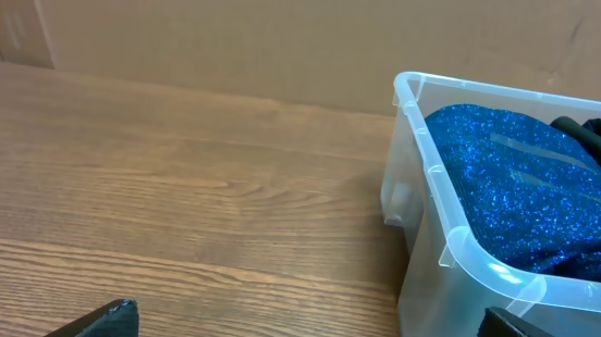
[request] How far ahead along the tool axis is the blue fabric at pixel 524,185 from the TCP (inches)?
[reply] about 5.3 inches
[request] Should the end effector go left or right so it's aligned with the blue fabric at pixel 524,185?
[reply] right
